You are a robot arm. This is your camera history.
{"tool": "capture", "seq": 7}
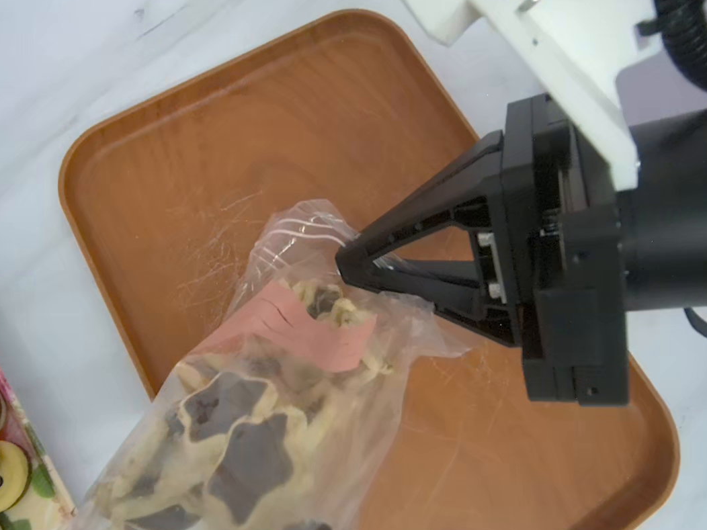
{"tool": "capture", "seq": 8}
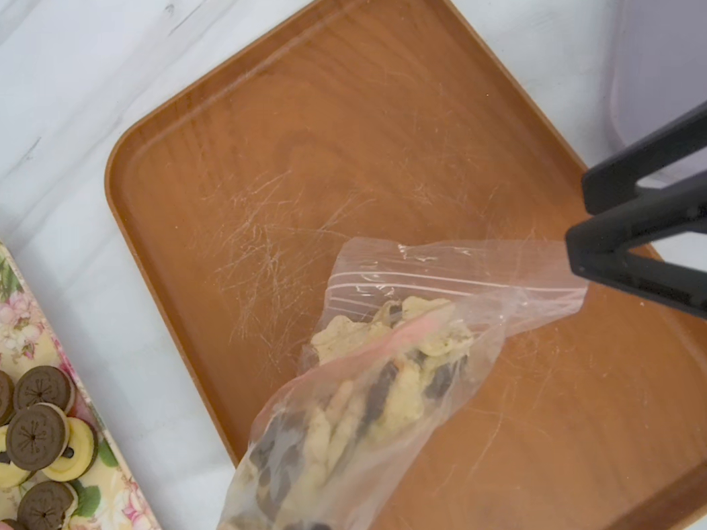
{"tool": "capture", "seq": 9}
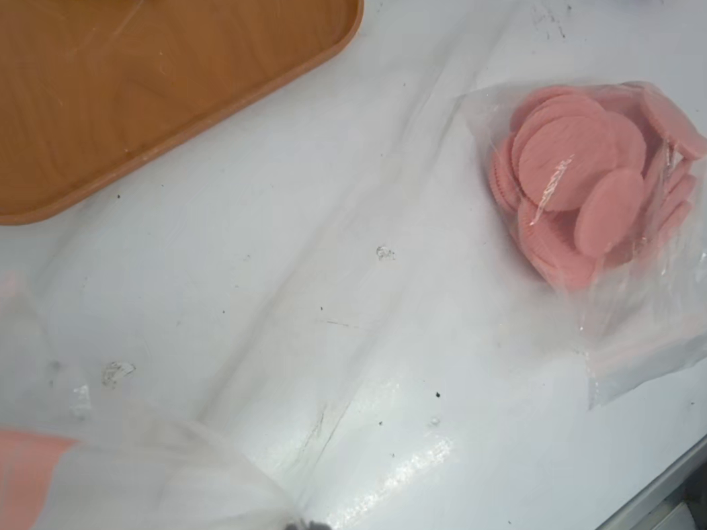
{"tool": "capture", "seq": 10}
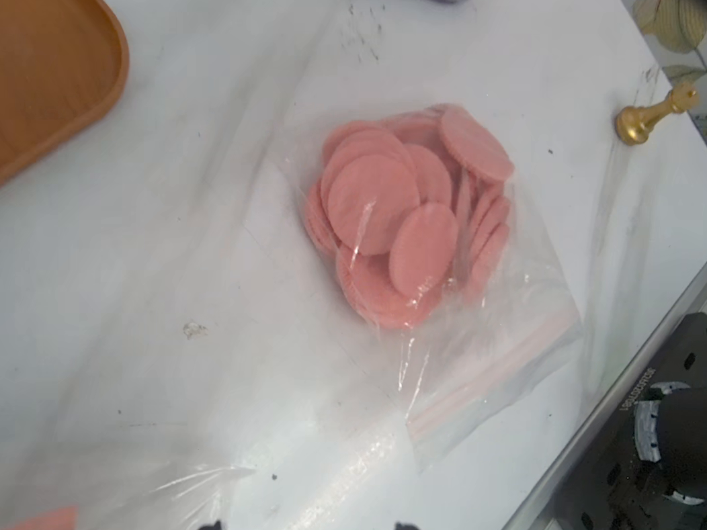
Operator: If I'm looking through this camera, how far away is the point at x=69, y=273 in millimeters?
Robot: 182 mm
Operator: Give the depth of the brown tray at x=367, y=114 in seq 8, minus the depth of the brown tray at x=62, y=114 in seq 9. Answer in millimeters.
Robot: 72 mm
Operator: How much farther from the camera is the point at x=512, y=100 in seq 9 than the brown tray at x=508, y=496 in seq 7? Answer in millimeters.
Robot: 60 mm
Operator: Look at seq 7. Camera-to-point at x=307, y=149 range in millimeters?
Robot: 267 mm
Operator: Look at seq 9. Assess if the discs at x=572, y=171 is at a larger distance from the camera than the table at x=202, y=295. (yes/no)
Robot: yes
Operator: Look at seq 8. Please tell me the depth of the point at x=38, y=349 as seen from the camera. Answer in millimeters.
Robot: 237 mm
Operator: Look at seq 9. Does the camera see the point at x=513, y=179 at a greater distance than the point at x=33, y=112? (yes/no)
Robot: yes
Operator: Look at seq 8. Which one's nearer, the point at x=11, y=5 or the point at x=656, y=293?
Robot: the point at x=656, y=293
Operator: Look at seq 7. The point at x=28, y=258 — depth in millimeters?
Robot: 226 mm
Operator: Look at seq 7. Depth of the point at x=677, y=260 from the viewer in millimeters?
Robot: 133 mm
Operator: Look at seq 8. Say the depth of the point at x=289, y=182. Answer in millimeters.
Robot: 255 mm
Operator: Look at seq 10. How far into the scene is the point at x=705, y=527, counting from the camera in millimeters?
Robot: 314 mm
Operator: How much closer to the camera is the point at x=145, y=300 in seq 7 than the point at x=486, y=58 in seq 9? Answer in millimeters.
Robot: 60 mm
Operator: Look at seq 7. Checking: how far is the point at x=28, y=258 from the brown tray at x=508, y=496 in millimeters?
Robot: 274 mm
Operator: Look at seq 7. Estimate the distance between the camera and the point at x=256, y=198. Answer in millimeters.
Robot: 253 mm
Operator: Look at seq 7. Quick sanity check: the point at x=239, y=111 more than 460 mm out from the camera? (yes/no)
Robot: no
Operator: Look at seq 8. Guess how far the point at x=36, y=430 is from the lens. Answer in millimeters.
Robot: 209 mm
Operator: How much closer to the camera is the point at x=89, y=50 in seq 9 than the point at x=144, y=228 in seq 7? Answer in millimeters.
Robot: 37 mm
